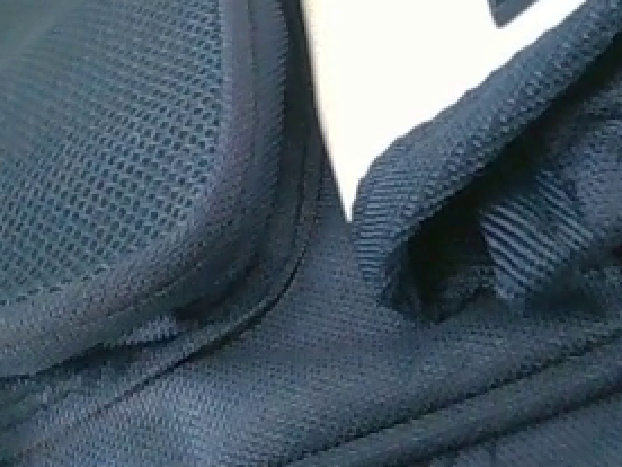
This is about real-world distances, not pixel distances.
The vector from pixel (483, 296) to pixel (485, 452) has a length of 1.6 centimetres.
The vector from pixel (569, 109) to pixel (330, 289) has a length of 3.4 centimetres.
The vector from pixel (537, 150) to pixel (23, 465) has a length of 7.7 centimetres.
In this image, the depth of pixel (397, 210) is roughly 7.8 centimetres.
Of pixel (23, 465) and pixel (485, 452), the more remote from the camera is pixel (23, 465).
Between pixel (569, 109) and pixel (330, 289), the one more in the foreground is pixel (569, 109).
The distance from the camera to pixel (537, 150) is 7.5 centimetres.
From the lens, pixel (483, 296) is about 8.8 centimetres away.
